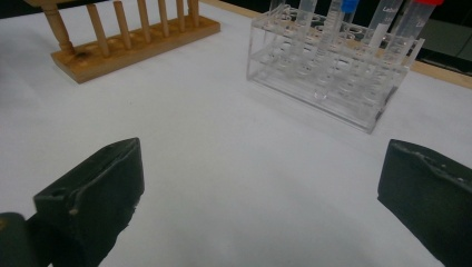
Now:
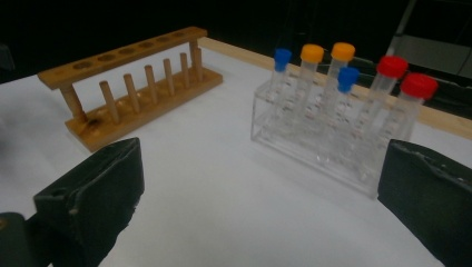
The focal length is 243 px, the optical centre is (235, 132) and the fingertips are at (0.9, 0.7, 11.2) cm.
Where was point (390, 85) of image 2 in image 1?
[398, 3]
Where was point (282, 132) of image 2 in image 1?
[279, 67]
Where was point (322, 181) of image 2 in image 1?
[319, 117]
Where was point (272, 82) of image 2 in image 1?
[271, 13]
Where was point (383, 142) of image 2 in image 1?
[387, 72]
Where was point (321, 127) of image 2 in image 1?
[320, 60]
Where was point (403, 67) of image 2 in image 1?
out of view
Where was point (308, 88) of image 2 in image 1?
[309, 17]
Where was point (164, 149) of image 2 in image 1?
[155, 84]
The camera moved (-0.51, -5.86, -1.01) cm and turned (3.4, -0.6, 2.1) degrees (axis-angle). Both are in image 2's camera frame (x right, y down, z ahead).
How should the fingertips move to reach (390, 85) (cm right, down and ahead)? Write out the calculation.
Same point in image 1: (398, 3)
Lens distortion: small
Corrected for the turn = (398, 3) rotated by (-3.4, 0.6, -2.1) degrees = (392, 14)
Parallax in y = 14 - 85 = -71 px
Pixels from centre = 14 - 132 = -118 px
Depth = (focal length · move down - pixels from centre · move ahead) / parallax = (243 · (-5.86) - (-118) · (-1.01)) / (-71) = (-1423.98 - 119.18) / (-71) = -1543.16 / (-71) = 21.7 cm
Right of the camera ≈ 14.0 cm
Down from the camera ≈ -4.3 cm
From the fingertips = (right, down, depth) - fingertips = (14.0, -4.3, 21.7) - (0.9, 0.7, 11.2) = (13.1, -5.0, 10.5) cm
If I closed now, would that point be between the fingertips? no
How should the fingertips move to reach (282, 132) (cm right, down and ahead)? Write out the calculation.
Same point in image 1: (279, 67)
Lens distortion: small
Corrected for the turn = (279, 67) rotated by (-3.4, 0.6, -2.1) degrees = (279, 81)
Parallax in y = 81 - 132 = -51 px
Pixels from centre = 81 - 132 = -51 px
Depth = (focal length · move down - pixels from centre · move ahead) / parallax = (243 · (-5.86) - (-51) · (-1.01)) / (-51) = (-1423.98 - 51.51) / (-51) = -1475.49 / (-51) = 28.9 cm
Right of the camera = (x - centre x) · depth / focal length = (282 - 235) · 28.9 / 243 = 5.6 cm
Down from the camera = (y - centre y) · depth / focal length = (132 - 132) · 28.9 / 243 = 0.0 cm
From the fingertips = (right, down, depth) - fingertips = (5.6, 0.0, 28.9) - (0.9, 0.7, 11.2) = (4.7, -0.7, 17.7) cm
If I closed now, would that point be between the fingertips? no
